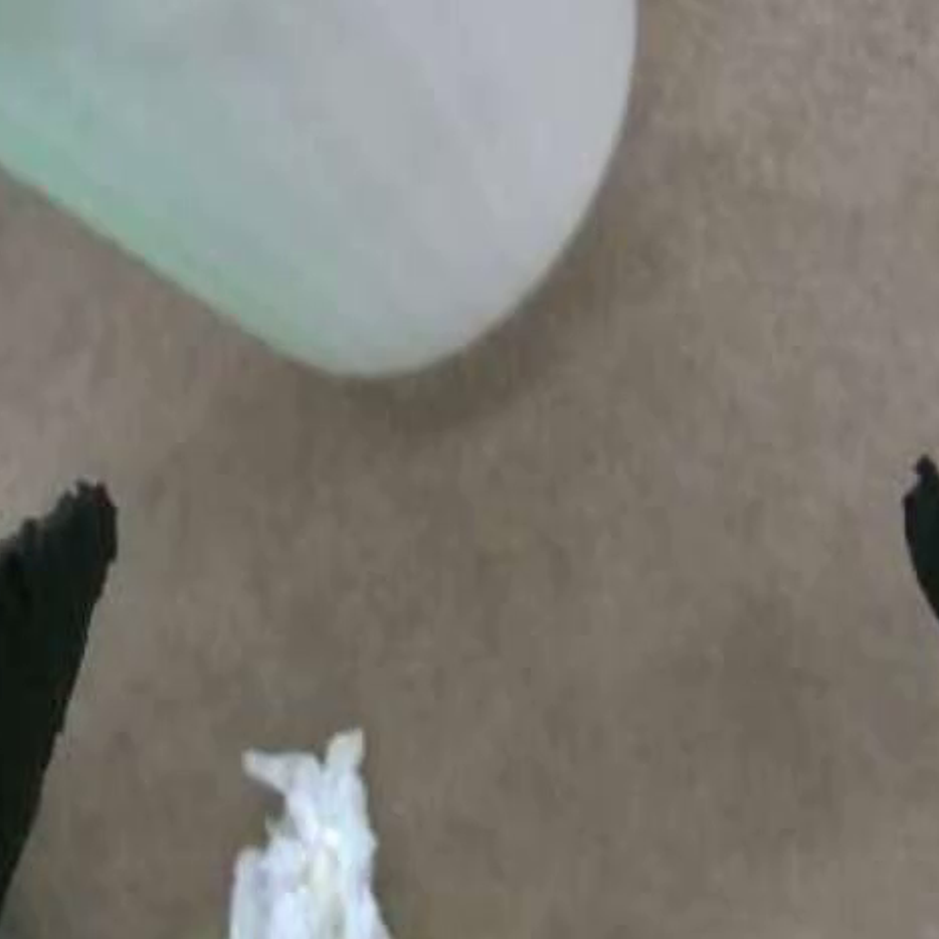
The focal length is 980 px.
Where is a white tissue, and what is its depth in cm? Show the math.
Pixel: (310, 927)
Edges: (234, 878), (370, 892)
Span in the image = sqrt((370 - 234)^2 + (892 - 878)^2) = 137 px
Actual span ≈ 6.1 cm
Depth = focal length * actual span / span in the image = 980 * 6.1 / 137 = 43.6 cm
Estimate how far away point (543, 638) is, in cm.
43.7
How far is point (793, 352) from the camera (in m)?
0.455
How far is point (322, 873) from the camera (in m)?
0.420
